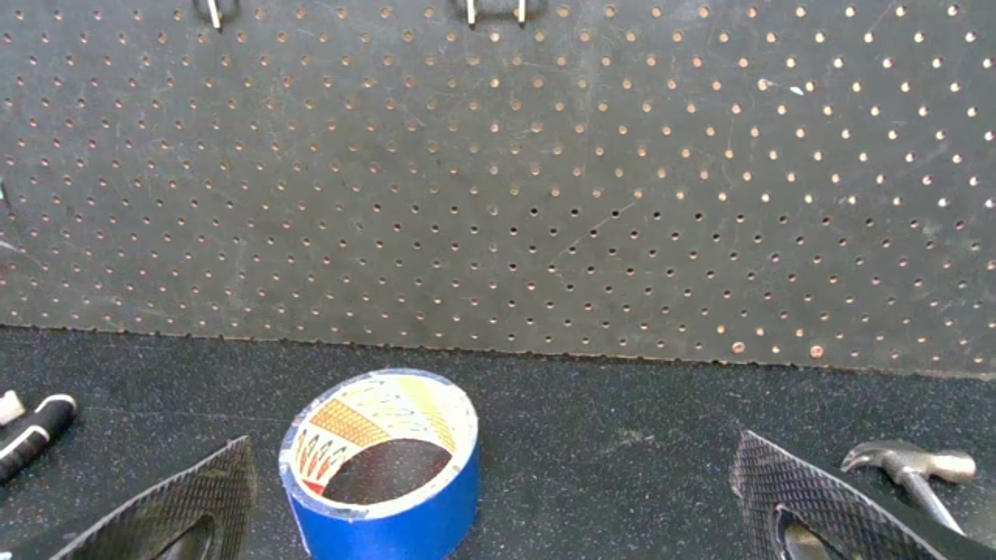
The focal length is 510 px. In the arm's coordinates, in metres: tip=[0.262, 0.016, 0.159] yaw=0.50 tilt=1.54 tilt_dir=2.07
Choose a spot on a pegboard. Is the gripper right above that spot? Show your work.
Pegboard: pixel (673, 179)
Spot straight below the gripper: below the image
Error right in the image ≈ 0.104 m
Error up in the image ≈ 0.229 m
Image right, in the arm's axes = (cos(yaw), sin(yaw)) = (cos(0.50), sin(0.50)) = (0.878, 0.479)
Image up, in the arm's axes = (-sin(yaw), cos(yaw)) = (-0.479, 0.878)
Move = error right * image right + error up * image up = 0.104 * (0.878, 0.479) + 0.229 * (-0.479, 0.878) = (-0.018, 0.251) m
New position = tip + move = (0.262, 0.016) + (-0.018, 0.251) = (0.244, 0.267) m
Length of the move = sqrt((-0.018)^2 + 0.251^2) = 0.252 m
Lined up (within 0.02 m)? 0.252 >= 0.02, so no
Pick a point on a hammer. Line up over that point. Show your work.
Hammer: pixel (908, 461)
Spot straight below the gripper: below the image
Error right in the image ≈ 0.207 m
Error up in the image ≈ 0.110 m
Image right, in the arm's axes = (cos(yaw), sin(yaw)) = (cos(0.50), sin(0.50)) = (0.878, 0.479)
Image up, in the arm's axes = (-sin(yaw), cos(yaw)) = (-0.479, 0.878)
Move = error right * image right + error up * image up = 0.207 * (0.878, 0.479) + 0.110 * (-0.479, 0.878) = (0.129, 0.196) m
New position = tip + move = (0.262, 0.016) + (0.129, 0.196) = (0.391, 0.212) m
Length of the move = sqrt(0.129^2 + 0.196^2) = 0.235 m
Already lined up (within 0.02 m)? 0.235 >= 0.02, so no
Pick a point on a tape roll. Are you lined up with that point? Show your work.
Tape roll: pixel (378, 450)
Spot straight below the gripper: below the image
Error right in the image ≈ -0.070 m
Error up in the image ≈ 0.131 m
Image right, in the arm's axes = (cos(yaw), sin(yaw)) = (cos(0.50), sin(0.50)) = (0.878, 0.479)
Image up, in the arm's axes = (-sin(yaw), cos(yaw)) = (-0.479, 0.878)
Move = error right * image right + error up * image up = -0.070 * (0.878, 0.479) + 0.131 * (-0.479, 0.878) = (-0.124, 0.081) m
New position = tip + move = (0.262, 0.016) + (-0.124, 0.081) = (0.138, 0.097) m
Length of the move = sqrt((-0.124)^2 + 0.081^2) = 0.148 m
Lined up (within 0.02 m)? 0.148 >= 0.02, so no
